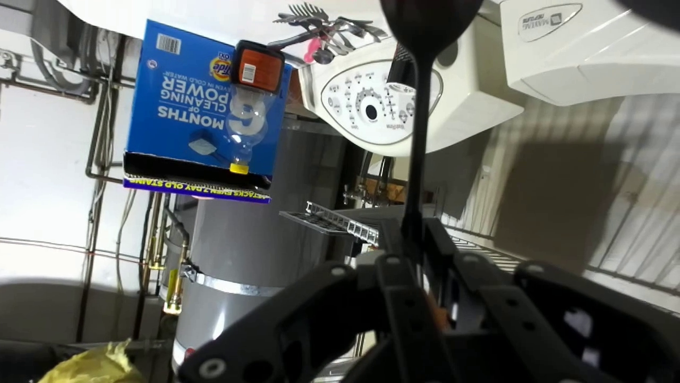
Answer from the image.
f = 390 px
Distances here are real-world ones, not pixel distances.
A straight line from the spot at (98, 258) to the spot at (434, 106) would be 2.169 m long.
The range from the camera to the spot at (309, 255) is 1.325 m.
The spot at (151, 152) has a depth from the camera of 0.751 m.
